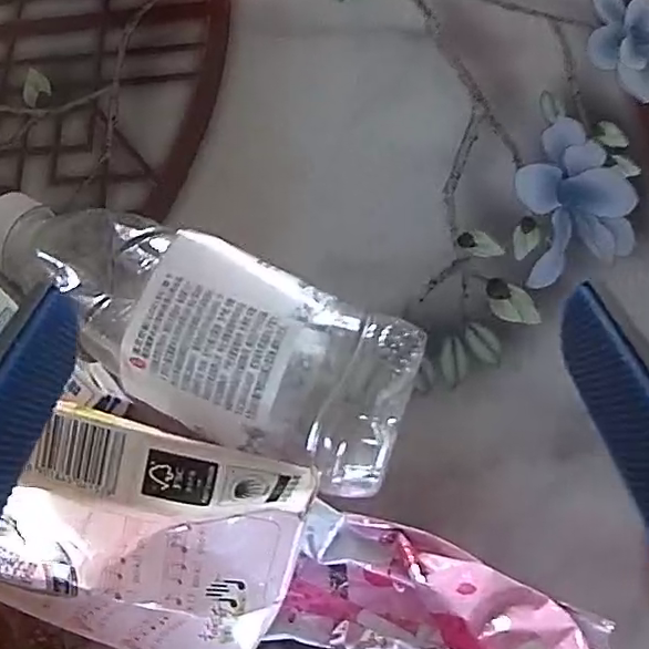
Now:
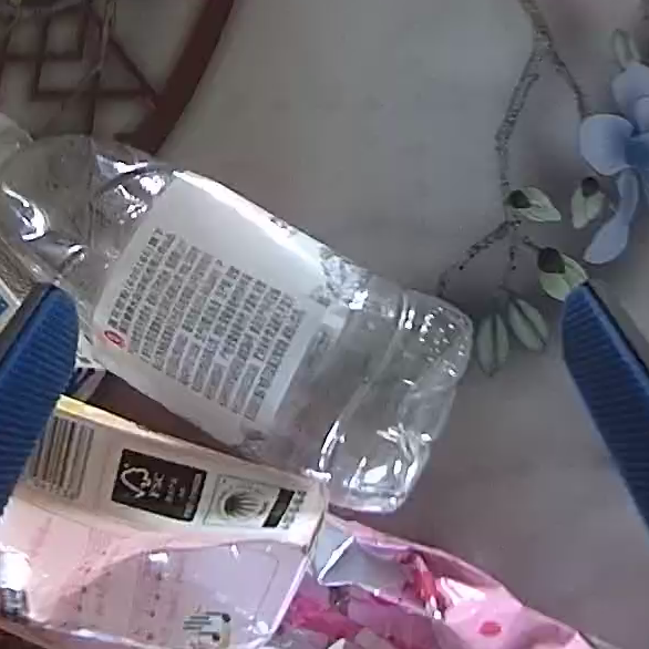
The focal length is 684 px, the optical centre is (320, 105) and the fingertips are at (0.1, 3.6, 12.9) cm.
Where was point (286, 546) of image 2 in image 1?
[285, 514]
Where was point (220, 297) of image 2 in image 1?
[220, 321]
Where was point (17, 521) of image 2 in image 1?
[62, 516]
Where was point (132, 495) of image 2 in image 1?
[158, 488]
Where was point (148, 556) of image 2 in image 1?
[174, 530]
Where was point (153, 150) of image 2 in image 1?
[159, 219]
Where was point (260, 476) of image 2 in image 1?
[262, 466]
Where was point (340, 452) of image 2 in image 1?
[323, 439]
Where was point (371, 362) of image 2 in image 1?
[342, 364]
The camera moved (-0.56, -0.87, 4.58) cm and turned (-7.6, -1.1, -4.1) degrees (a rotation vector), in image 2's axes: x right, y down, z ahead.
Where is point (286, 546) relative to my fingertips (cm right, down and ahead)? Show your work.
Match in image 1: (285, 514)
Lens distortion: noticeable, but triangulation still works here
Without the rotation = (285, 514) rotated by (7.6, 1.1, 4.1) degrees = (276, 396)
Parallax in y = 396 - 546 = -150 px
Pixels from centre = 396 - 105 = 291 px
Depth = (focal length × move down - pixels from centre × move ahead) / parallax = (684 × (-0.87) - 291 × 4.58) / (-150) = (-595.08 - 1332.78) / (-150) = -1927.86 / (-150) = 12.9 cm
Right of the camera ≈ -0.8 cm
Down from the camera ≈ 9.9 cm
Offset = (right, down, depth) - fingertips = (-0.8, 9.9, 12.9) - (0.1, 3.6, 12.9) = (-0.9, 6.3, 0.0) cm
Would closing now pinch that exact spot? no
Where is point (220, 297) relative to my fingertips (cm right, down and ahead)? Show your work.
Match in image 1: (220, 321)
Lens distortion: small
Without the rotation = (220, 321) rotated by (7.6, 1.1, 4.1) degrees = (225, 217)
Parallax in y = 217 - 297 = -80 px
Pixels from centre = 217 - 105 = 112 px
Depth = (focal length × move down - pixels from centre × move ahead) / parallax = (684 × (-0.87) - 112 × 4.58) / (-80) = (-595.08 - 512.96) / (-80) = -1108.04 / (-80) = 13.9 cm
Right of the camera = (x - centre x) × depth / focal length = (220 - 320) × 13.9 / 684 = -2.0 cm
Down from the camera = (y - centre y) × depth / focal length = (297 - 105) × 13.9 / 684 = 3.9 cm
Offset = (right, down, depth) - fingertips = (-2.0, 3.9, 13.9) - (0.1, 3.6, 12.9) = (-2.1, 0.3, 1.0) cm
Would closing now pinch that exact spot? maybe
